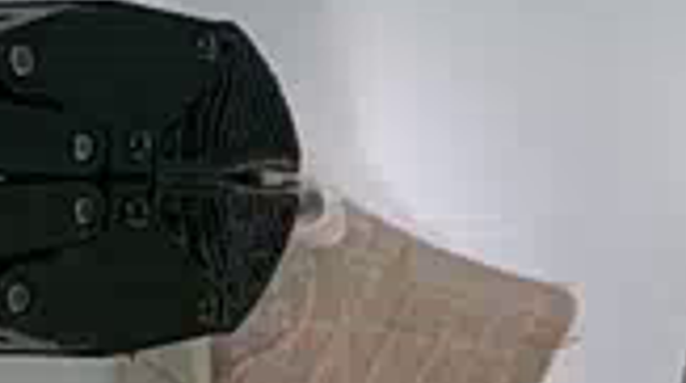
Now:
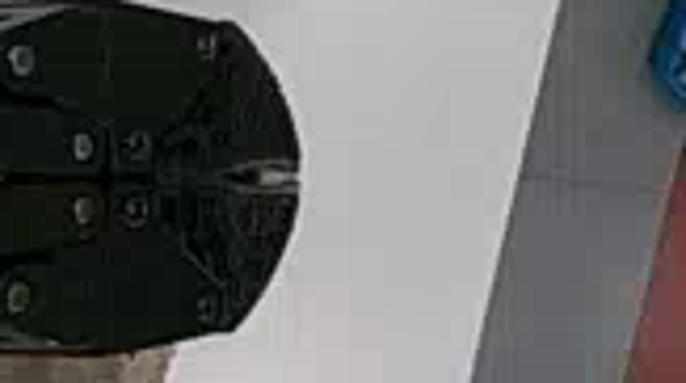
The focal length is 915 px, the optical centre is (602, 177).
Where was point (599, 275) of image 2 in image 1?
out of view
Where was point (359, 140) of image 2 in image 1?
out of view
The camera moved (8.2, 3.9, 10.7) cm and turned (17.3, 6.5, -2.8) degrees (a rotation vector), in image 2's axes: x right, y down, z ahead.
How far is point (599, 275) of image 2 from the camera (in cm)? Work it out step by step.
Match in image 1: out of view, so can't triangulate
Estimated depth: about 202.8 cm
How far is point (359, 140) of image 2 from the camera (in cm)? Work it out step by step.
Match in image 1: out of view, so can't triangulate
Estimated depth: about 35.8 cm
